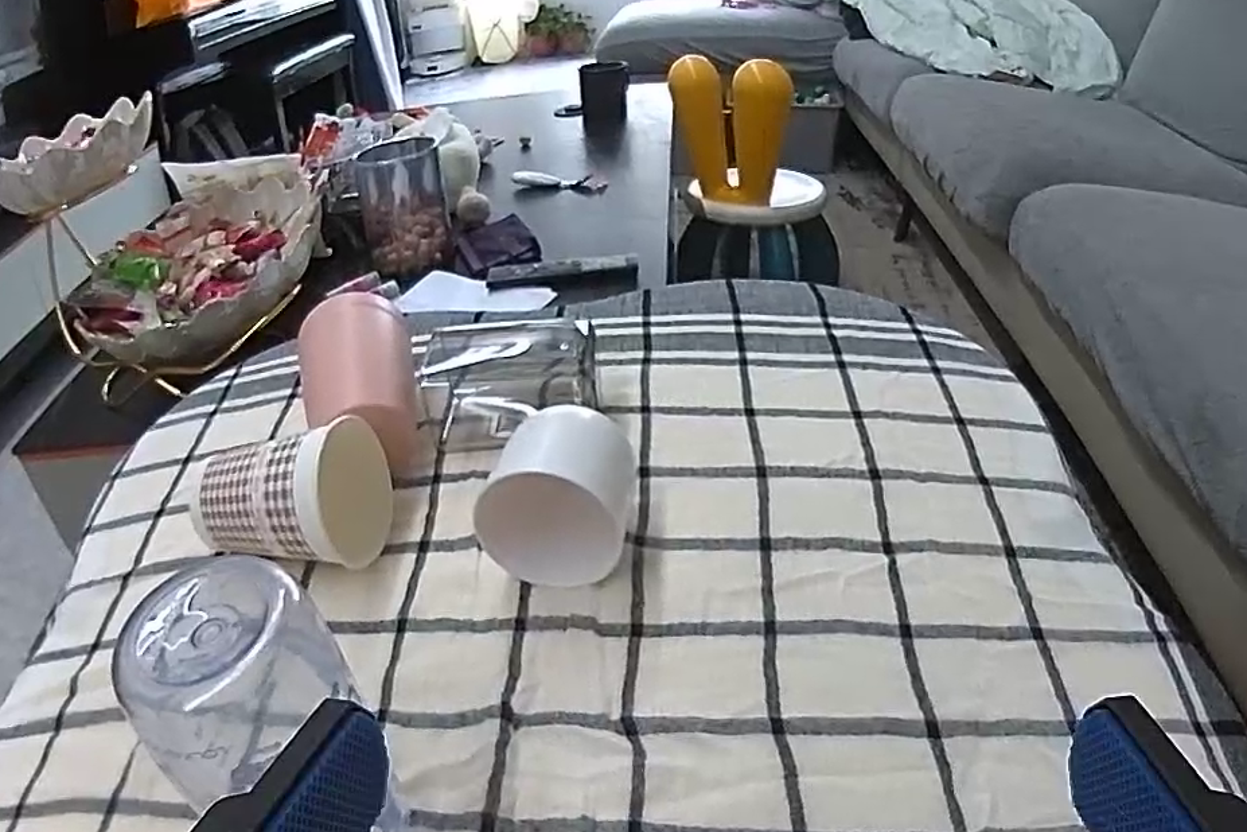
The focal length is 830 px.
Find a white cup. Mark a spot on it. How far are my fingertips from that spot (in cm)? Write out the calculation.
Where the fingertips would meet: pixel (735, 696), depth ≈ 12.9 cm
White cup: pixel (554, 506), depth ≈ 34.7 cm
Ahead = object depth - fingertip depth = 34.7 - 12.9 = 21.8 cm
Right of the fingertips ≈ -7.5 cm
Down from the fingertips ≈ -2.0 cm
Straight-line distance = √(ahead² + right² + down²) = √(21.8² + (-7.5)² + (-2.0)²) = 23.1 cm
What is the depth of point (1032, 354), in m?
1.181
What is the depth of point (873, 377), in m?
0.509
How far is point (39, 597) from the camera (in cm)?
100.0
